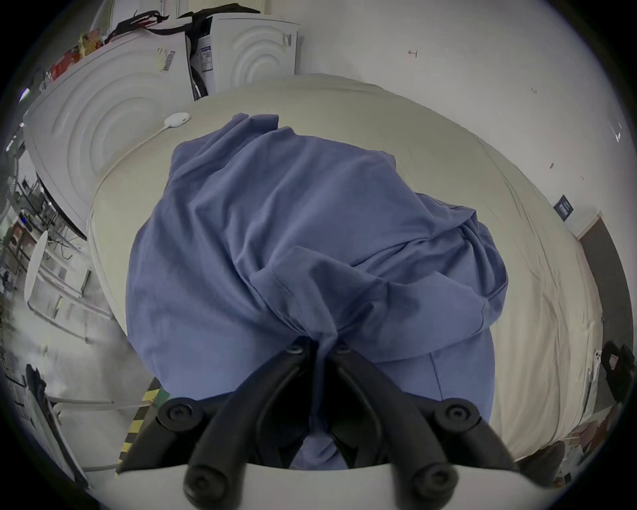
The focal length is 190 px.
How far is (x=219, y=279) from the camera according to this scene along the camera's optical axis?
0.415ft

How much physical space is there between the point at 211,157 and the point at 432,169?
29.9 cm

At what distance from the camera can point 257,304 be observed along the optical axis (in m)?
0.124

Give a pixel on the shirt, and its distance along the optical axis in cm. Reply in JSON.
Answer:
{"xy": [309, 221], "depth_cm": 13.6}

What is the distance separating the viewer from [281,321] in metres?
0.125

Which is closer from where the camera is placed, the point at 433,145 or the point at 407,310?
the point at 407,310

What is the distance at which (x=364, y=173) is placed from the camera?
146mm

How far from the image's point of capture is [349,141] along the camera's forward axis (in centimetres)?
24.1

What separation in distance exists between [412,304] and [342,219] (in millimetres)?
86

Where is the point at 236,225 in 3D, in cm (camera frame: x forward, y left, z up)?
(13.7, 6.4, 2.4)

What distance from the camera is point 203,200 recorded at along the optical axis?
138 mm

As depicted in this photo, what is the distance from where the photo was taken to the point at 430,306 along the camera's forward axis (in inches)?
5.11

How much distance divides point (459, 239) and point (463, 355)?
11.8 cm

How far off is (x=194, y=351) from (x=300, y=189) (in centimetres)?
15.7

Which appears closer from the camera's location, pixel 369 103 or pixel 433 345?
pixel 433 345

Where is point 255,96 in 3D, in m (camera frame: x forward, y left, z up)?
(0.347, 0.159, 0.403)

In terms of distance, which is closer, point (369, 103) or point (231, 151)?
point (231, 151)

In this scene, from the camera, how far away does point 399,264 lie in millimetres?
141
